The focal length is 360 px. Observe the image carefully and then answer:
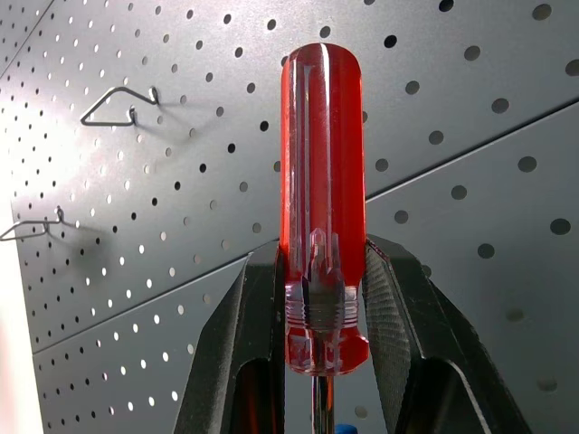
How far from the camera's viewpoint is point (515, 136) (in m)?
0.123

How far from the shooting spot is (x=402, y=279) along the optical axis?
0.074 meters

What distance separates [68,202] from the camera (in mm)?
285

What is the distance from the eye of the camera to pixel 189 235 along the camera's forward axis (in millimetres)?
208

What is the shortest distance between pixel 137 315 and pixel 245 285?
0.603 feet

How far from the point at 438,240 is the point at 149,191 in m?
0.175

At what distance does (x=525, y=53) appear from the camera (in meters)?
0.122

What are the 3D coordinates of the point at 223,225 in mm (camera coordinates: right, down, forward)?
(-36, 3, 194)

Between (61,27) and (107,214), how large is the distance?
17.7 centimetres

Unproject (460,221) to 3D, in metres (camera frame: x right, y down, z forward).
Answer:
(0.063, 0.001, 0.132)

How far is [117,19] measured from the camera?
255 mm

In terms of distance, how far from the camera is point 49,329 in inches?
11.60

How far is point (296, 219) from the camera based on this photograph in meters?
0.096

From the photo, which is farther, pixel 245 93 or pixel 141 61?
pixel 141 61

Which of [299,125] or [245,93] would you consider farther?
[245,93]

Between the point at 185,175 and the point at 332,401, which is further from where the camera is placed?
the point at 185,175

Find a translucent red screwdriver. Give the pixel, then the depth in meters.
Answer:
(320, 207), 0.094 meters
